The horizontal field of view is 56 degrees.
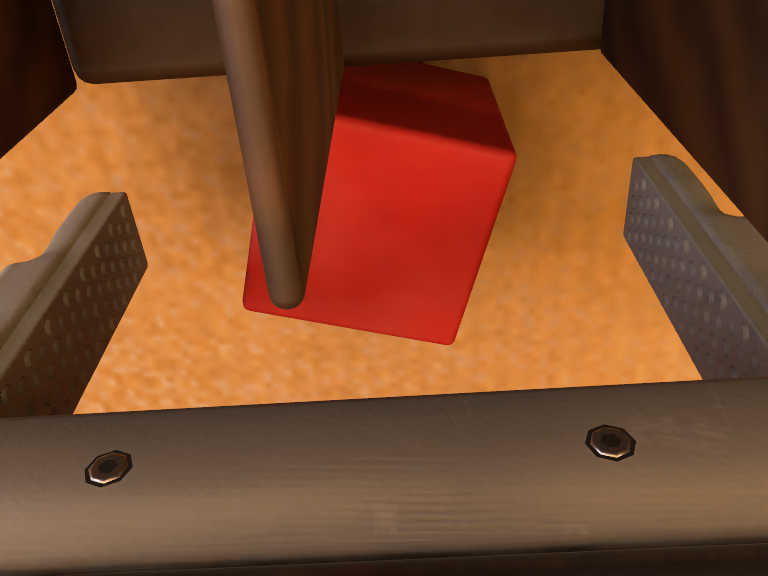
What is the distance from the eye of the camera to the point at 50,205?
0.20 m

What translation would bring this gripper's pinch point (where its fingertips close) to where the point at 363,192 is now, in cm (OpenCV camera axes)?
(-0.3, -0.2, -1.8)

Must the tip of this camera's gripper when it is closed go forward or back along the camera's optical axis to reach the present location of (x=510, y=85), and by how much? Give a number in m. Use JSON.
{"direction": "forward", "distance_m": 0.021}

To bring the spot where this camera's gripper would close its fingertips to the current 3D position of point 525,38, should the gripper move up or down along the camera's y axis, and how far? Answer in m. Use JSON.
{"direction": "up", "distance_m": 0.033}

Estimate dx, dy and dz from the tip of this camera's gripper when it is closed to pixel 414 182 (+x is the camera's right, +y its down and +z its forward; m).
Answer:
(0.007, -0.004, -0.019)

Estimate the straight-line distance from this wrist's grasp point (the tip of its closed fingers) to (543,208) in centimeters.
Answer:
6.1

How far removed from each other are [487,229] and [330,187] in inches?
1.33

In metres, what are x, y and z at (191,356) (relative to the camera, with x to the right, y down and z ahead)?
(-0.063, 0.022, 0.234)

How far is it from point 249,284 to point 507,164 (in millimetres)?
61

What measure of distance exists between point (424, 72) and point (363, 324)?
0.06m

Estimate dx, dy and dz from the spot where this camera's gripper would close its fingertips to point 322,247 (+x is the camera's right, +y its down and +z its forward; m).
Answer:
(-0.012, 0.008, -0.010)

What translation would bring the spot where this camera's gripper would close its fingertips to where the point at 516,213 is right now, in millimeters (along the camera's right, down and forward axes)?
(39, -4, 41)

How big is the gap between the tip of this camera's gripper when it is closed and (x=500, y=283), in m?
0.07

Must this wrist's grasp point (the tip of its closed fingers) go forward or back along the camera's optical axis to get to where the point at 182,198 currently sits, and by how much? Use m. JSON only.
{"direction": "forward", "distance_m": 0.039}

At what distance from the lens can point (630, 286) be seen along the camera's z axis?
8.57 inches

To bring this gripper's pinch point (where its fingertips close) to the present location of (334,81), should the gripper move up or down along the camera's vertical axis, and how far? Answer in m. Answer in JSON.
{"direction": "up", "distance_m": 0.018}

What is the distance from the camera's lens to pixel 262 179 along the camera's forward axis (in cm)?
6.7

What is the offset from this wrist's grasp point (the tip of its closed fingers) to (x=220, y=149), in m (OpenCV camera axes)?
(-0.043, -0.020, 0.031)

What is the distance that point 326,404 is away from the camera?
7.8cm

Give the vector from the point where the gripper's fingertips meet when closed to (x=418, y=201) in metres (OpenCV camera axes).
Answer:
(0.008, -0.001, -0.017)
